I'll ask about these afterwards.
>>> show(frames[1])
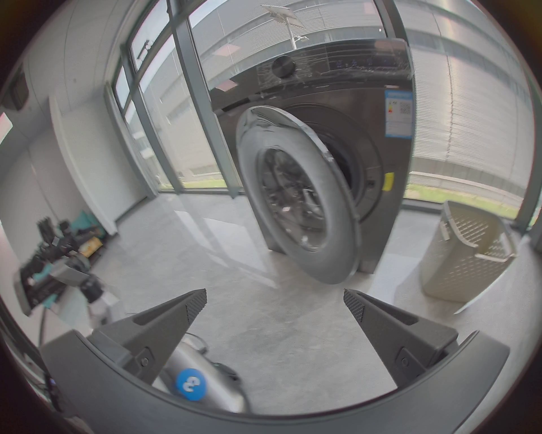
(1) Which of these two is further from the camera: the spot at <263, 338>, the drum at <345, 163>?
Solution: spot at <263, 338>
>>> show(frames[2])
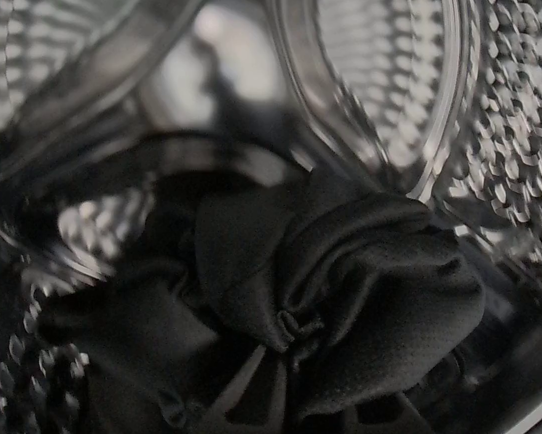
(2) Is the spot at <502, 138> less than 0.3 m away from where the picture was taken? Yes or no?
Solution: Yes
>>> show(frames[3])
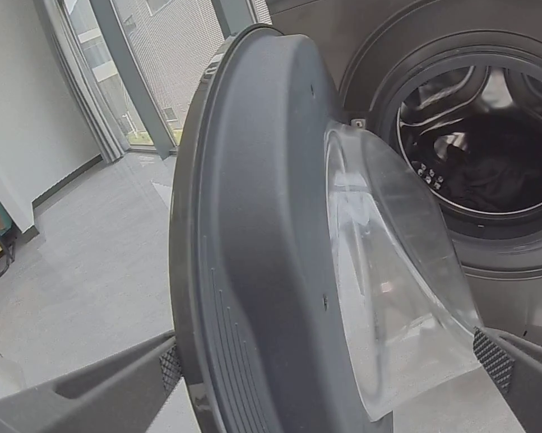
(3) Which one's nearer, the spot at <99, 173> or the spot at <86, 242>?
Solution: spot at <86, 242>
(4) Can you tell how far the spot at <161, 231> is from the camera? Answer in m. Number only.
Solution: 1.521
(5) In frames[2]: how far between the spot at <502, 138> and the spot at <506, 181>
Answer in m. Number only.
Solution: 0.039
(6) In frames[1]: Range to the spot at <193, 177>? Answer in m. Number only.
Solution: 2.027
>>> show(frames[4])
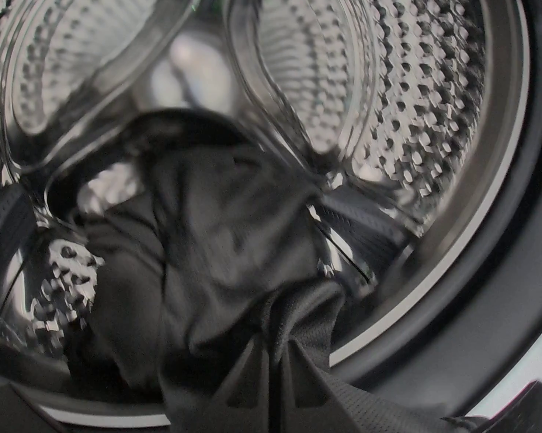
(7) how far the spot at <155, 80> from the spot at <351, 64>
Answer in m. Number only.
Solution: 0.265
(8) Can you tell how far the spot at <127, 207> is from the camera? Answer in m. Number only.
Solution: 0.127
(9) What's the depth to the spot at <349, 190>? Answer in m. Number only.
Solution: 0.279
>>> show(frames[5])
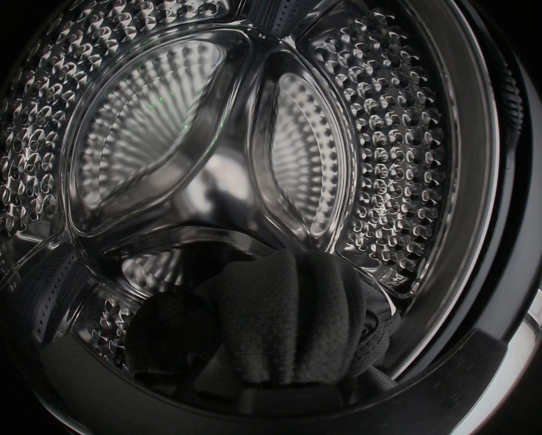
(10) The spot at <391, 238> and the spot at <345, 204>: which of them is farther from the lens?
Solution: spot at <345, 204>
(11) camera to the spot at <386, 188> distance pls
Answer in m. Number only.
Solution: 0.194
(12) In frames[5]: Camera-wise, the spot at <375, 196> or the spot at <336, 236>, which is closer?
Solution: spot at <375, 196>
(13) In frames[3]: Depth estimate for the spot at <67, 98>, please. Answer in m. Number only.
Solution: 2.898
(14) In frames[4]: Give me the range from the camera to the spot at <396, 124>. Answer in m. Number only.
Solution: 0.212
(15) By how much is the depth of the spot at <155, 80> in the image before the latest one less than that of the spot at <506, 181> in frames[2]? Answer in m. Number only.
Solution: 0.035
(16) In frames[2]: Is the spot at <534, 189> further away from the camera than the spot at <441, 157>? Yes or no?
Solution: No
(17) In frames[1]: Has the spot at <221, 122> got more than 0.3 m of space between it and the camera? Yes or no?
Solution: Yes
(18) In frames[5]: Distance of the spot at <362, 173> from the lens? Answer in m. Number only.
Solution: 0.230
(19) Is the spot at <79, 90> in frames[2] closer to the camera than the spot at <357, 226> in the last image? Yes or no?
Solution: Yes
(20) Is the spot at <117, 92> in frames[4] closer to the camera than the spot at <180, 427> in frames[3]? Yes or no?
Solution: Yes
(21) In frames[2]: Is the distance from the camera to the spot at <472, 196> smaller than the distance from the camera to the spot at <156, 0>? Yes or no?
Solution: No
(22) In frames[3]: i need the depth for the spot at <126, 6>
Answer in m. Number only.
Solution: 1.782
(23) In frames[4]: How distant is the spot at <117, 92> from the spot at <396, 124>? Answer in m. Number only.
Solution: 0.306
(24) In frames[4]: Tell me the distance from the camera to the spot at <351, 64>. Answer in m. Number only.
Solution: 0.236
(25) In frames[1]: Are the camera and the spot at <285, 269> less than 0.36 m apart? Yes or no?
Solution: No
